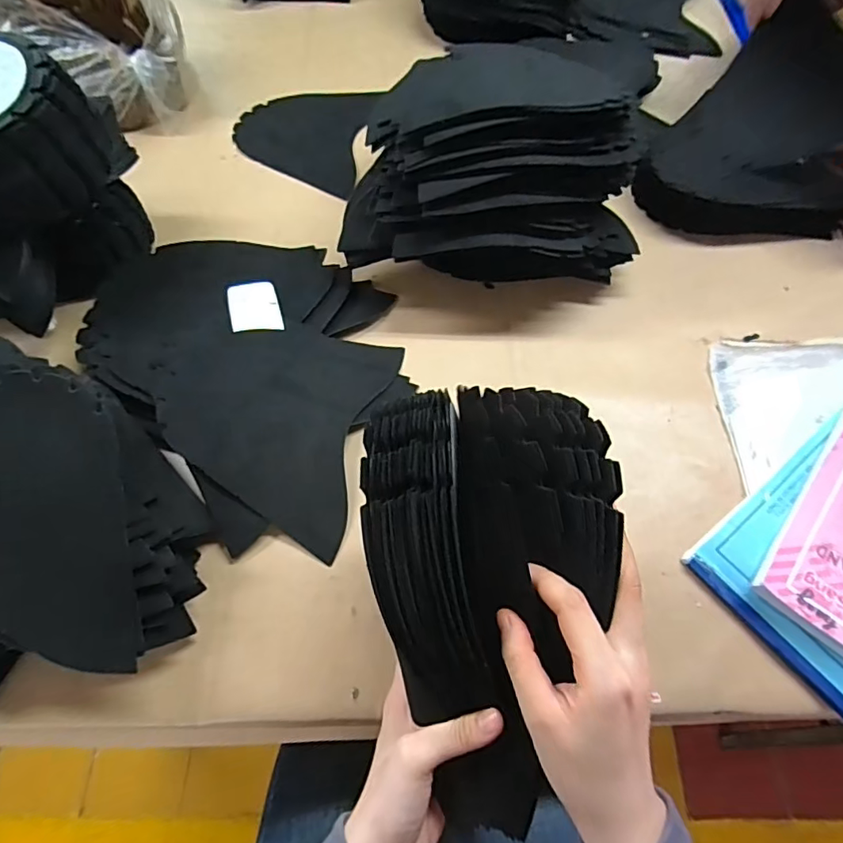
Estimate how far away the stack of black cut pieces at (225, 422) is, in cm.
58.3
